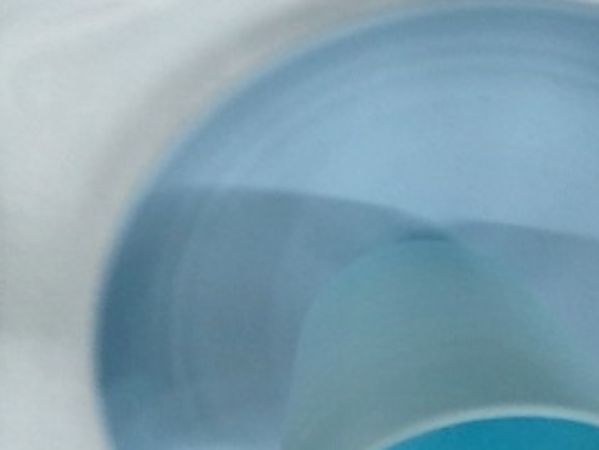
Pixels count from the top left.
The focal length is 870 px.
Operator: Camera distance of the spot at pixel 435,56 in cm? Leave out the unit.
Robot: 20.5
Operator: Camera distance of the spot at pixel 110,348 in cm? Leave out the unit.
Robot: 23.3
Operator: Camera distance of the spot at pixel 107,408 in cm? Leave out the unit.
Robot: 23.8
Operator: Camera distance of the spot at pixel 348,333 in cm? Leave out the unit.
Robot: 18.7
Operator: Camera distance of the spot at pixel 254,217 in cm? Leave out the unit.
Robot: 22.2
